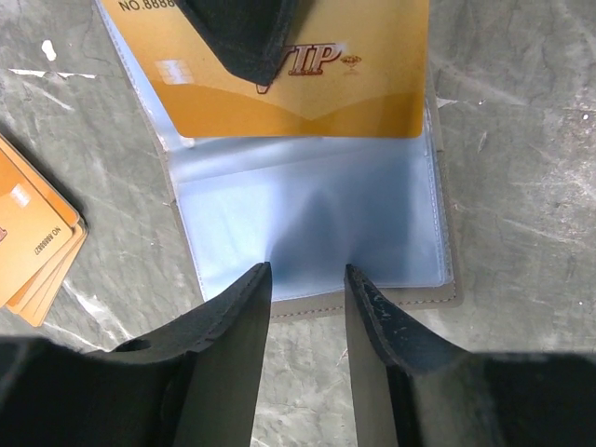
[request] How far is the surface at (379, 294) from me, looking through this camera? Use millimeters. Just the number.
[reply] 108
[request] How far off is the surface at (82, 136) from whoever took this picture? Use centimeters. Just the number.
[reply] 17.2
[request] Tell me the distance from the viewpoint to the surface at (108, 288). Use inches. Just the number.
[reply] 8.0
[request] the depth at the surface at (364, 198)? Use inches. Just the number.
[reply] 5.6
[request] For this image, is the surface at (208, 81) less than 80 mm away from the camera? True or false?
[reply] False
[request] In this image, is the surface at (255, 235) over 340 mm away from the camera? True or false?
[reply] False
